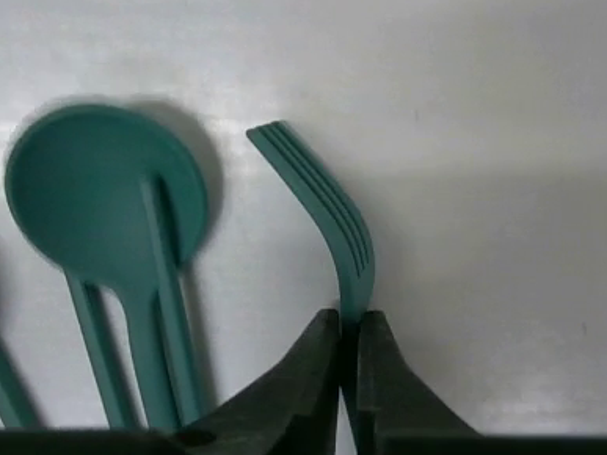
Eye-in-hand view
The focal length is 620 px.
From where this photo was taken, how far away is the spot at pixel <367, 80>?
approximately 5.5 inches
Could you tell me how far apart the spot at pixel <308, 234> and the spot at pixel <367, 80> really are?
approximately 1.5 inches
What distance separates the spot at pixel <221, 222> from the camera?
approximately 5.8 inches
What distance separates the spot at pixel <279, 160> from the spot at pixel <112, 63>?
approximately 1.7 inches
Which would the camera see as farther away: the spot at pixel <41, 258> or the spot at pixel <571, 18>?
the spot at pixel <41, 258>
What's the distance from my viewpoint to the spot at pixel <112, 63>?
approximately 5.7 inches
